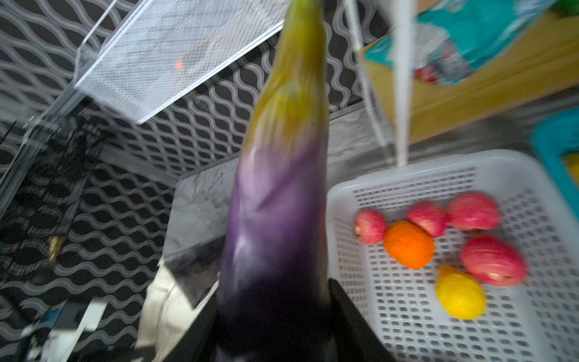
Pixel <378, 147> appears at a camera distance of 450mm.
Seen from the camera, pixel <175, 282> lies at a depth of 266mm.
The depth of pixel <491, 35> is 237mm.
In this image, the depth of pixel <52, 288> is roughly 516mm.
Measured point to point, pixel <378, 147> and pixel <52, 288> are 869mm apart.
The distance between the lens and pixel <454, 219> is 304mm.
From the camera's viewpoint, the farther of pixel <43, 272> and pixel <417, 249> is pixel <43, 272>.
